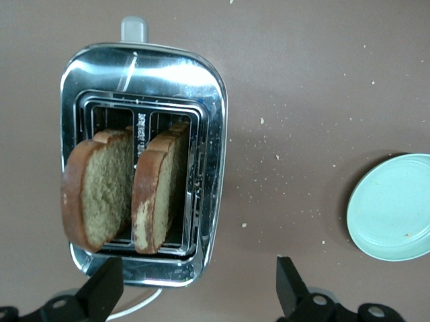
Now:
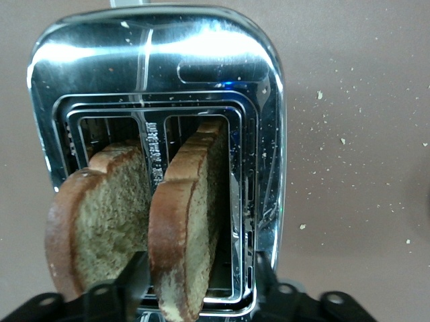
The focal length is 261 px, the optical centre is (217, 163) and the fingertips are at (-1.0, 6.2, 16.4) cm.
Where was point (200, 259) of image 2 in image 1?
[162, 211]
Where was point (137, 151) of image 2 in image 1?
[126, 135]
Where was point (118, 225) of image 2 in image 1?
[107, 182]
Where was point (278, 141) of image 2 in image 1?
[220, 135]
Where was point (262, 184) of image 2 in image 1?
[208, 162]
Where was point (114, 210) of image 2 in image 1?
[107, 170]
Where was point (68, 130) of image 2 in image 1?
[83, 113]
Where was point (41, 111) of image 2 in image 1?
[68, 97]
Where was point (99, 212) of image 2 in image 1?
[99, 168]
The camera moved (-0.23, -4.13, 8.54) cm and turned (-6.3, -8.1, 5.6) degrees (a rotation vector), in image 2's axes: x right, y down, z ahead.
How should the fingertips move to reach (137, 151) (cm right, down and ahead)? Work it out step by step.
Same point in image 1: (126, 135)
Lens distortion: small
With the camera's turn undone = (126, 135) rotated by (6.3, 8.1, -5.6) degrees = (161, 114)
Parallax in y = 114 − 151 = -37 px
Pixels from centre = 114 − 163 = -49 px
Depth = (focal length × move down − pixels from centre × move ahead) ÷ parallax = (261 × (-4.13) − (-49) × 8.54) ÷ (-37) = (-1077.93 − (-418.46)) ÷ (-37) = -659.47 ÷ (-37) = 17.8 cm
Right of the camera = (x − centre x) × depth ÷ focal length = (137 − 217) × 17.8 ÷ 261 = -5.5 cm
Down from the camera = (y − centre y) × depth ÷ focal length = (151 − 163) × 17.8 ÷ 261 = -0.8 cm
From the fingertips = (right, down, depth) − fingertips = (-5.5, -0.8, 17.8) − (-1.0, 6.2, 16.4) = (-4.5, -7.0, 1.4) cm
Between the fingers? no
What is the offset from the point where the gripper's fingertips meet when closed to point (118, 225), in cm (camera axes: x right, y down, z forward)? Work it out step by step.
Same point in image 1: (107, 182)
Lens distortion: small
With the camera's turn undone = (107, 182) rotated by (6.3, 8.1, -5.6) degrees = (149, 161)
Parallax in y = 161 − 225 = -64 px
Pixels from centre = 161 − 163 = -2 px
Depth = (focal length × move down − pixels from centre × move ahead) ÷ parallax = (261 × (-4.13) − (-2) × 8.54) ÷ (-64) = (-1077.93 − (-17.08)) ÷ (-64) = -1060.85 ÷ (-64) = 16.6 cm
Right of the camera = (x − centre x) × depth ÷ focal length = (118 − 217) × 16.6 ÷ 261 = -6.3 cm
Down from the camera = (y − centre y) × depth ÷ focal length = (225 − 163) × 16.6 ÷ 261 = 3.9 cm
From the fingertips = (right, down, depth) − fingertips = (-6.3, 3.9, 16.6) − (-1.0, 6.2, 16.4) = (-5.3, -2.3, 0.2) cm
Between the fingers? no
